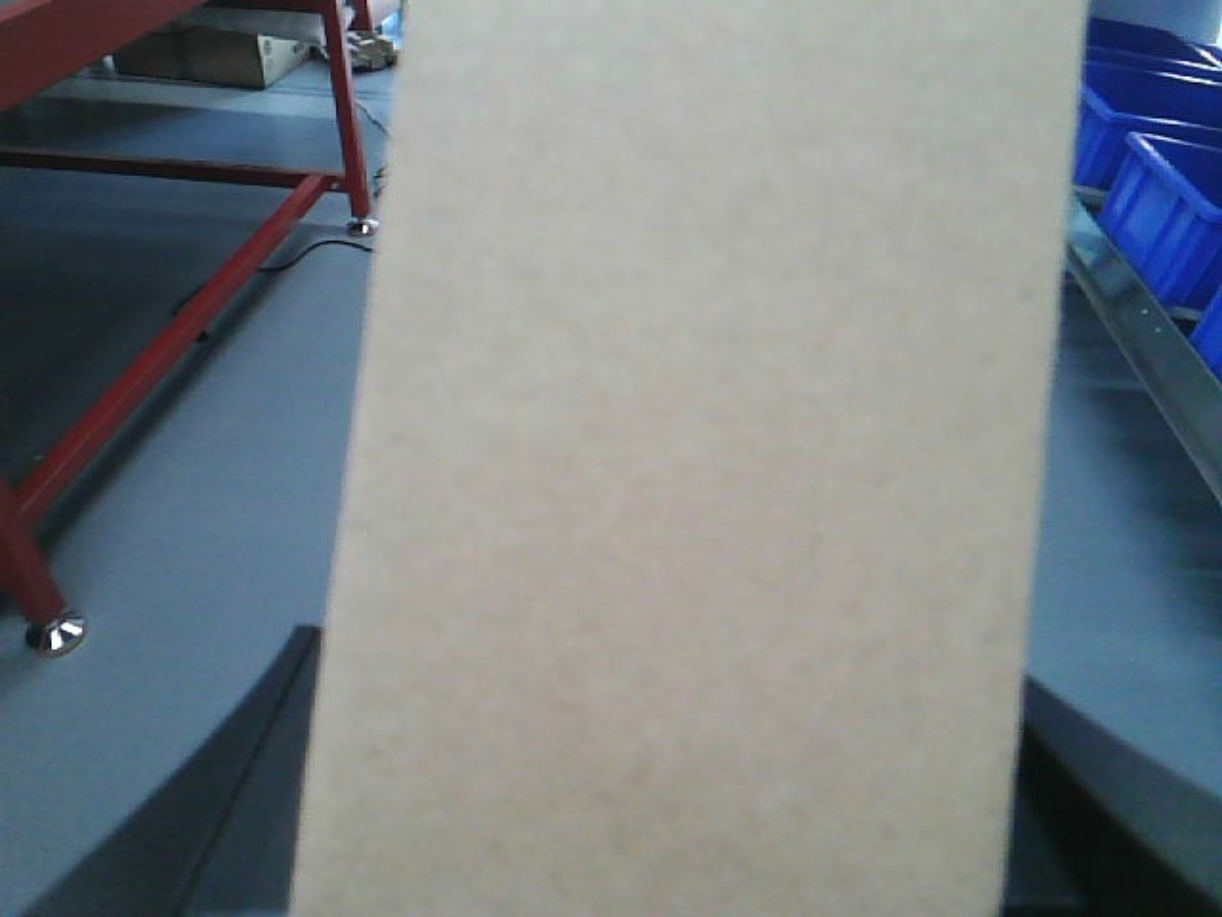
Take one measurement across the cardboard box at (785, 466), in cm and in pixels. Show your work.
True size ≈ 5.5 cm
Edges: (354, 425), (1042, 492)
Size in pixels = √((1042 - 354)² + (492 - 425)²) = 691 px
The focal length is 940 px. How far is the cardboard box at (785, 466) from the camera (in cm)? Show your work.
Depth = focal length × true size / size in pixels = 940 × 5.5 / 691 = 7.5 cm
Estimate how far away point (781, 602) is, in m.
0.073
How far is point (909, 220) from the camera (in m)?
0.075
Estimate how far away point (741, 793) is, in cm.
7.3
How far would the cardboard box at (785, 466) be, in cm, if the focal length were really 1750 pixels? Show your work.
Depth = focal length × true size / size in pixels = 1750 × 5.5 / 691 = 13.9 cm
